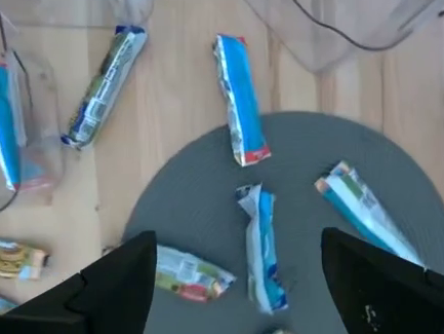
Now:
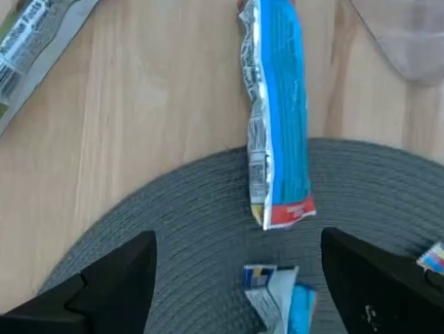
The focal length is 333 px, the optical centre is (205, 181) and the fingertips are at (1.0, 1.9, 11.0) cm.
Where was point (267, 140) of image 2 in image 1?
[236, 119]
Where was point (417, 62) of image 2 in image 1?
[318, 60]
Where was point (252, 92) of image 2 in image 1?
[226, 94]
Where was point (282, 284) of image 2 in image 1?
[254, 191]
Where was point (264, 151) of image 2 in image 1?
[236, 125]
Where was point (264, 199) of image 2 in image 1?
[240, 150]
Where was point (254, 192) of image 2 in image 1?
[235, 147]
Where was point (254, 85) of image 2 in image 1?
[226, 91]
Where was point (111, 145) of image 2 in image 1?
[155, 134]
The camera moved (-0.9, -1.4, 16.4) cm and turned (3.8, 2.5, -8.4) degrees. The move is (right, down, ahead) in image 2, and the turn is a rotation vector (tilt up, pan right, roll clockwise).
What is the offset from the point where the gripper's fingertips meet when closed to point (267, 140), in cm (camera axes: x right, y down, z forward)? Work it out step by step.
In image 1: (236, 119)
Lens distortion: small
Corrected for the turn = (236, 119) rotated by (-3.8, -2.5, 8.4) degrees = (228, 146)
Disparity in x = 228 - 267 = -39 px
Pixels from centre = 228 - 205 = 23 px
Depth = (focal length * move right - pixels from centre * move ahead) / disparity = (333 * (-0.9) - 23 * 16.4) / (-39) = (-299.7 - 377.2) / (-39) = -676.9 / (-39) = 17.4 cm
Right of the camera = (x - centre x) * depth / focal length = (267 - 205) * 17.4 / 333 = 3.2 cm
Down from the camera = (y - centre y) * depth / focal length = (140 - 181) * 17.4 / 333 = -2.1 cm
From the fingertips = (right, down, depth) - fingertips = (3.2, -2.1, 17.4) - (1.0, 1.9, 11.0) = (2.2, -4.0, 6.4) cm
Would closing now pinch that exact spot? no
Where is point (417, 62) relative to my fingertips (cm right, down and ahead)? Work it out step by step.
In image 1: (318, 60)
Lens distortion: small
Corrected for the turn = (318, 60) rotated by (-3.8, -2.5, 8.4) degrees = (314, 102)
Disparity in x = 314 - 417 = -103 px
Pixels from centre = 314 - 205 = 109 px
Depth = (focal length * move right - pixels from centre * move ahead) / disparity = (333 * (-0.9) - 109 * 16.4) / (-103) = (-299.7 - 1787.6) / (-103) = -2087.3 / (-103) = 20.3 cm
Right of the camera: about 13.1 cm
Down from the camera: about -7.3 cm
From the fingertips = (right, down, depth) - fingertips = (13.1, -7.3, 20.3) - (1.0, 1.9, 11.0) = (12.1, -9.2, 9.3) cm
Would closing now pinch that exact spot? no
